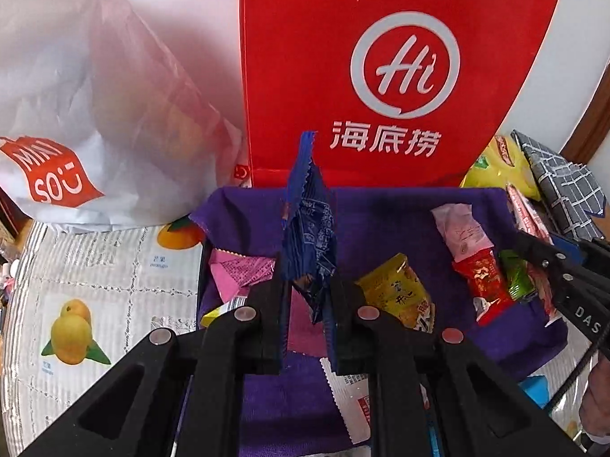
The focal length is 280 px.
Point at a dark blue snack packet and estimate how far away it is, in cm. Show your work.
Position in the image: (309, 238)
Edges: (284, 226), (334, 228)
Apparent span = √((334 - 284)² + (228 - 226)²) = 50 px
True span ≈ 1.8 cm
Depth = focal length × true span / apparent span = 280 × 1.8 / 50 = 10.1 cm
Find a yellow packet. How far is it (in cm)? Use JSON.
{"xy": [392, 288], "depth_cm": 17.1}
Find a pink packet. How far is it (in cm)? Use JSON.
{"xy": [464, 236], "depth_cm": 24.0}
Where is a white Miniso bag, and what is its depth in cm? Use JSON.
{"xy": [75, 106], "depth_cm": 11.3}
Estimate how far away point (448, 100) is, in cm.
18.7
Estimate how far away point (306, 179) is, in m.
0.101
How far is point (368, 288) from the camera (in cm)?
18.0
